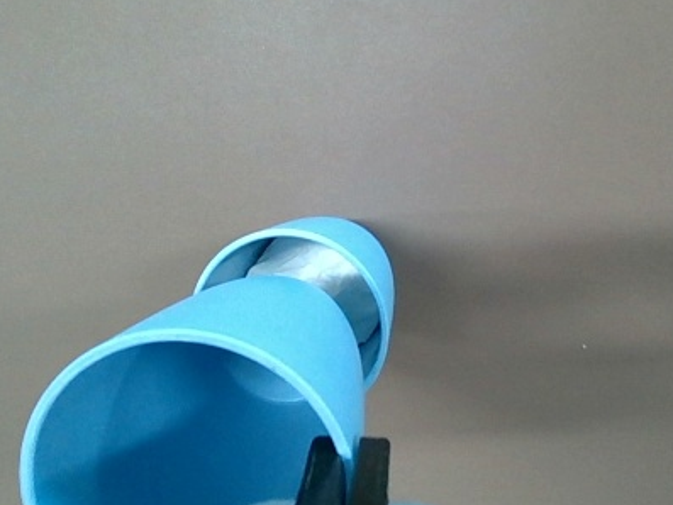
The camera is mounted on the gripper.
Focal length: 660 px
The distance from the camera to the surface at [26, 502] is 0.167 m.
The z-distance from the camera to the surface at [600, 268] is 0.335 m.
The real-world distance between the surface at [26, 502] and the surface at [21, 70] is approximately 0.282 m.
